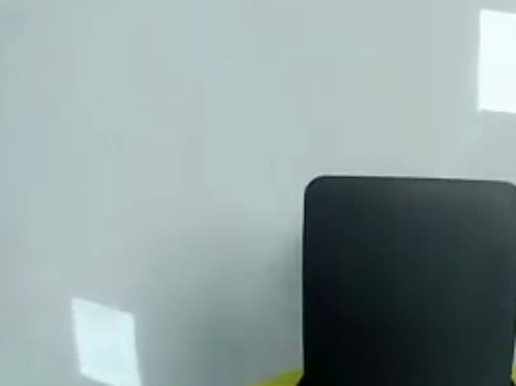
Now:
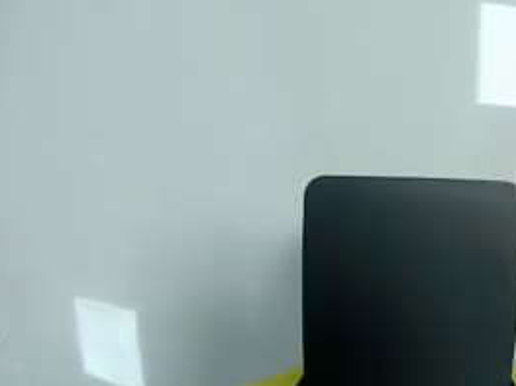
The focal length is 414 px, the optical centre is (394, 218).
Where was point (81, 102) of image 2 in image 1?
[82, 106]
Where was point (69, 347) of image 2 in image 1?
[67, 350]
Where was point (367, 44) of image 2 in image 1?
[367, 52]
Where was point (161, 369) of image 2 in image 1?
[159, 371]
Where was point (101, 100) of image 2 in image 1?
[101, 105]
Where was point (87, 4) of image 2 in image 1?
[88, 8]
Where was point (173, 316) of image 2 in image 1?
[171, 320]
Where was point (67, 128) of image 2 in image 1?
[68, 131]
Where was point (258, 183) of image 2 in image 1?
[257, 189]
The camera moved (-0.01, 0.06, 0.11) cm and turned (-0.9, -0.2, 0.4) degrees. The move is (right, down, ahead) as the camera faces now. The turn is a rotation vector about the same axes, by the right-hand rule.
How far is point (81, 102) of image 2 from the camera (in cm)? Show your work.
Same point in image 1: (82, 106)
Lens distortion: too large to triangulate
Depth ≈ 15.6 cm
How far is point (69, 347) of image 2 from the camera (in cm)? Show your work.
Same point in image 1: (67, 350)
Lens distortion: too large to triangulate
Depth ≈ 16.4 cm
